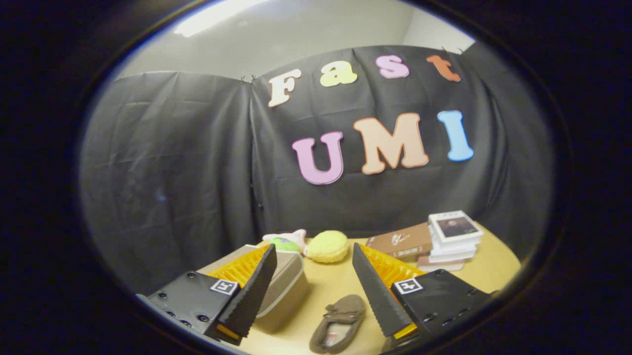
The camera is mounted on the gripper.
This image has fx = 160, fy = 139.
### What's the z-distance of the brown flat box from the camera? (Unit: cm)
48.5 centimetres

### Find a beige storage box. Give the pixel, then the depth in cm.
(286, 291), 28.2 centimetres

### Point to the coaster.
not in frame

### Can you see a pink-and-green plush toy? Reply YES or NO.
YES

